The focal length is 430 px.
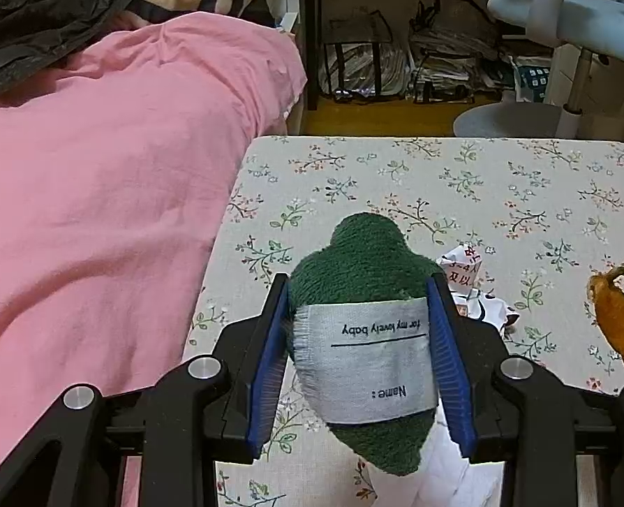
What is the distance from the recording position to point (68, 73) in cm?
49.4

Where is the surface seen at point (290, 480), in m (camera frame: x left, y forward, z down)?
(0.015, 0.220, 0.129)

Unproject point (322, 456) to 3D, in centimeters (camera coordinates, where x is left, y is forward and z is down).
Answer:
(-0.4, 23.0, 11.8)

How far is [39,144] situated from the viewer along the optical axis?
371mm

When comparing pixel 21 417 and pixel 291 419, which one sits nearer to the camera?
pixel 21 417

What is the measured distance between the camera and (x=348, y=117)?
140.1 cm

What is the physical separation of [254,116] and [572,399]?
506 millimetres

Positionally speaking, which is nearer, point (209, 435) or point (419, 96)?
point (209, 435)

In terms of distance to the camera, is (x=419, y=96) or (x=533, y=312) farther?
(x=419, y=96)

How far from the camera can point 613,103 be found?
0.864 meters

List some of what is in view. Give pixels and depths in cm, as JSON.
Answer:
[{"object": "green plush", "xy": [359, 269], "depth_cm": 10.7}]

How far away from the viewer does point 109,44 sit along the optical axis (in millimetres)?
525

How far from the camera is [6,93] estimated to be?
17.17 inches

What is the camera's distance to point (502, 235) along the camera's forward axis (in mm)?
353

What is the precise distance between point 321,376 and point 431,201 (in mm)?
317

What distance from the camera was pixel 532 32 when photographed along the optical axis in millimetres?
595

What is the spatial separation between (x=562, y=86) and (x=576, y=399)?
141.2cm
